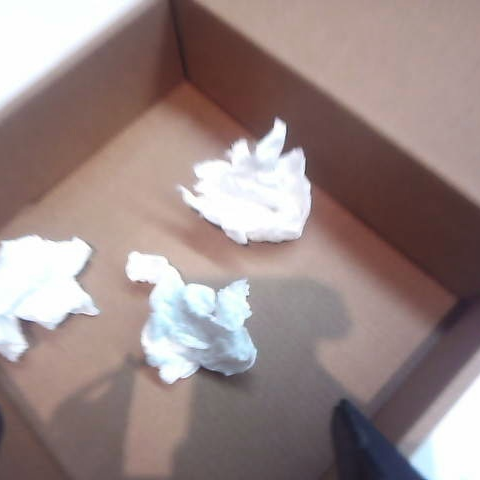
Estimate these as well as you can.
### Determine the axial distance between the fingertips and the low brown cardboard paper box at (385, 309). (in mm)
Approx. 101 mm.

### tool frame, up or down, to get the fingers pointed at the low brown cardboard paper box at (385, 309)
Down.

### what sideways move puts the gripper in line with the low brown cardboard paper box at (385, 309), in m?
0.088 m right.

